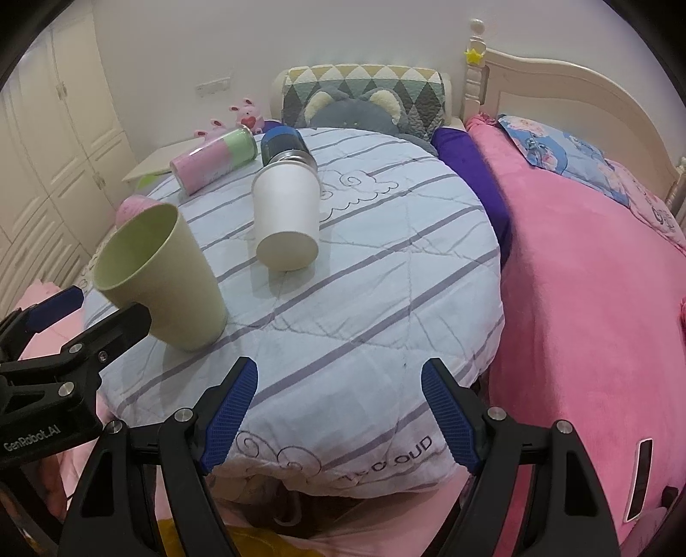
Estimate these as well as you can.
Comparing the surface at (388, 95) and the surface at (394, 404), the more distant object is the surface at (388, 95).
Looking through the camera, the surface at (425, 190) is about 29.3 cm away.
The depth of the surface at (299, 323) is 19.8 cm.
